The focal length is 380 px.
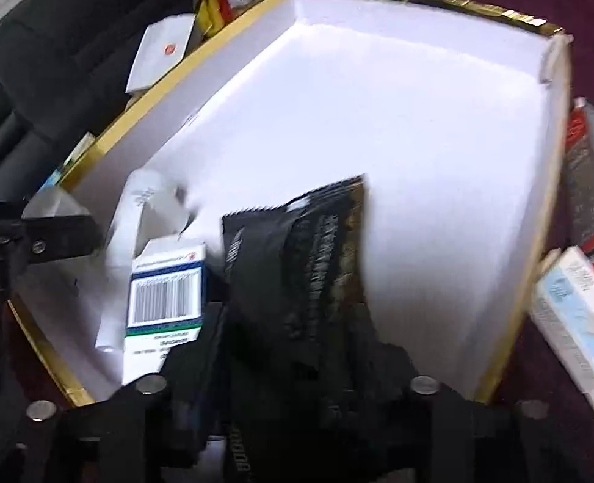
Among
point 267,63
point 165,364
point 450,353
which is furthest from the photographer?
point 267,63

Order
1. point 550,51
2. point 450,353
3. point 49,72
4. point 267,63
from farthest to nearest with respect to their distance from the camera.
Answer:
point 49,72 > point 267,63 > point 550,51 > point 450,353

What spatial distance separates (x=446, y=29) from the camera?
22.9 centimetres

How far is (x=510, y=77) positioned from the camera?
0.21m

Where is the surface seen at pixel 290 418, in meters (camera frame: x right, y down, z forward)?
(-0.002, 0.054, 0.105)

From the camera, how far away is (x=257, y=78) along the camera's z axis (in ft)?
0.85

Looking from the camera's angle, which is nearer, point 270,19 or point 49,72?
point 270,19

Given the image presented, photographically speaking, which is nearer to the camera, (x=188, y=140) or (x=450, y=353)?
(x=450, y=353)

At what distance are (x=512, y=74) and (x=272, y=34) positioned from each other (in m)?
0.19

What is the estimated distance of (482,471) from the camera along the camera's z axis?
69mm

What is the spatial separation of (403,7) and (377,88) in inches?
3.16

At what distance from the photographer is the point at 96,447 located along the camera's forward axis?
6.6cm

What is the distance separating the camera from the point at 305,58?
0.26 m

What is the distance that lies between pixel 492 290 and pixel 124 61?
3.433 ft

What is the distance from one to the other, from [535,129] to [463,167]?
0.201 ft

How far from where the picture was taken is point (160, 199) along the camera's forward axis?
0.597ft

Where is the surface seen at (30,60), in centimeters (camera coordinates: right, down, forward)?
(-68.2, -45.3, 69.6)

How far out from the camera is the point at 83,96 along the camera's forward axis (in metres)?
0.81

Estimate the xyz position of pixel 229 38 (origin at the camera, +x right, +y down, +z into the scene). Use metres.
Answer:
(-0.050, -0.152, 0.249)

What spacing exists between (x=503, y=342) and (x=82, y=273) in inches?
8.38

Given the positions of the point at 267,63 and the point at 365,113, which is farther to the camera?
the point at 267,63

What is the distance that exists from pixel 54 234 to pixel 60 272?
8.6 centimetres

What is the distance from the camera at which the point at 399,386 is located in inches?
3.17
